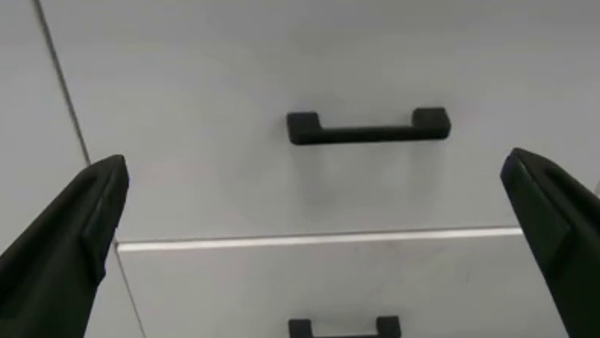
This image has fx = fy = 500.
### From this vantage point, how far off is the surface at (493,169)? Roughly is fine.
approximately 0.37 metres

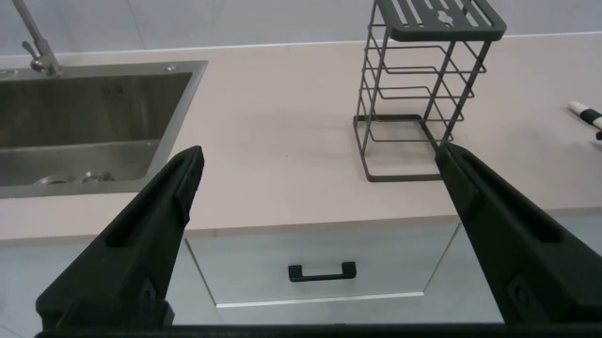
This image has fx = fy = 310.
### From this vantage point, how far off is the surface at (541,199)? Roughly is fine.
approximately 0.40 metres

